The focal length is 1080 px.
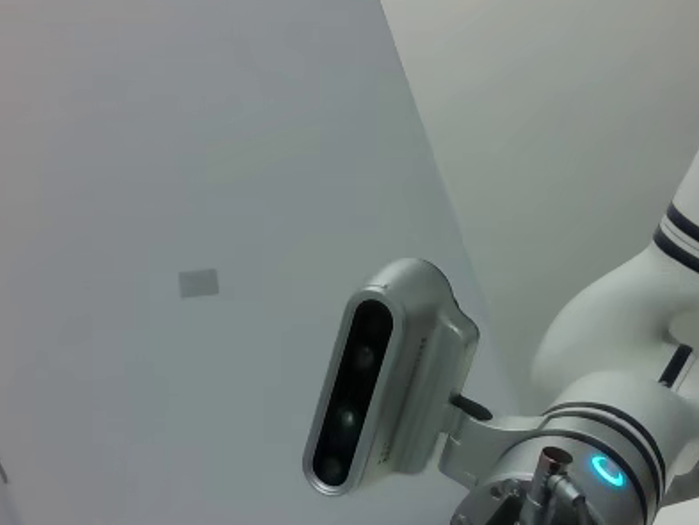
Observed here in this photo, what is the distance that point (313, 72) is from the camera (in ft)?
2.675

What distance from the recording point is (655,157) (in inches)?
66.43

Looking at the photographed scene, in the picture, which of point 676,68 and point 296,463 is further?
point 676,68

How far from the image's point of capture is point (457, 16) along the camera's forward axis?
164.2 cm

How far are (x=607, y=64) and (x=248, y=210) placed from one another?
99.1cm

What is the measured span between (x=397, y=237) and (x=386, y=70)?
4.94 inches

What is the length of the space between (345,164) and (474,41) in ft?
2.898

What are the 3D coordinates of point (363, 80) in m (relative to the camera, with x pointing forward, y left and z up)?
(0.818, -0.010, 0.136)

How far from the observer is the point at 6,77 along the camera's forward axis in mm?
807

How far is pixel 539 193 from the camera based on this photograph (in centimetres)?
168.8

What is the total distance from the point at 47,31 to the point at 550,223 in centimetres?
104.6

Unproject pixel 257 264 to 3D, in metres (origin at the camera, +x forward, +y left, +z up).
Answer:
(0.830, 0.071, -0.001)

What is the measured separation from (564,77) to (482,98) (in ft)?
0.411

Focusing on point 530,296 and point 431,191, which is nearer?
point 431,191

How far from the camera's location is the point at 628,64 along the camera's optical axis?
5.467ft

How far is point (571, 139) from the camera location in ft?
5.505

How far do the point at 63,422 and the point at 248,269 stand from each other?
18.9cm

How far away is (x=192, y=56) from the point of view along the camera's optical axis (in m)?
0.811

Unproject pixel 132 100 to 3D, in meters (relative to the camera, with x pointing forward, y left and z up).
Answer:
(0.813, 0.162, 0.121)

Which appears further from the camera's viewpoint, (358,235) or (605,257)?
(605,257)

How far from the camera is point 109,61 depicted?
80.9cm
